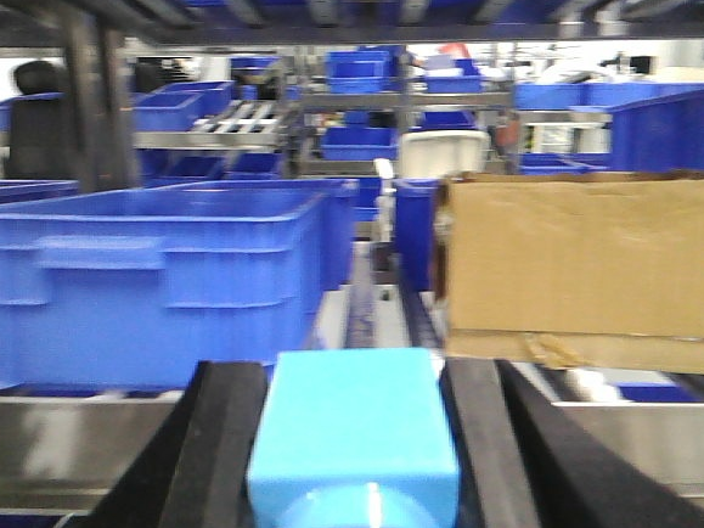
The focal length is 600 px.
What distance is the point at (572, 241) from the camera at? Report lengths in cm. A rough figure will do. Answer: About 57 centimeters
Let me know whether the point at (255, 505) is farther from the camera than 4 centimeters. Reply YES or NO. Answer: YES
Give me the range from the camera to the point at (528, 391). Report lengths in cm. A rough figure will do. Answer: About 11 centimeters
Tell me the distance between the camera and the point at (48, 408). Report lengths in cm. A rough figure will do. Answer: About 54 centimeters
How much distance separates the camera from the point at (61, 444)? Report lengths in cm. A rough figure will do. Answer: About 53 centimeters
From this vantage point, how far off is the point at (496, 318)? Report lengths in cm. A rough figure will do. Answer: About 61 centimeters
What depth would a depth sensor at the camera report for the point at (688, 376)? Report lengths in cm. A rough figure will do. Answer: About 58 centimeters
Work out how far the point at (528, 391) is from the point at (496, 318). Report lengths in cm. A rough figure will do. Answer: About 52 centimeters
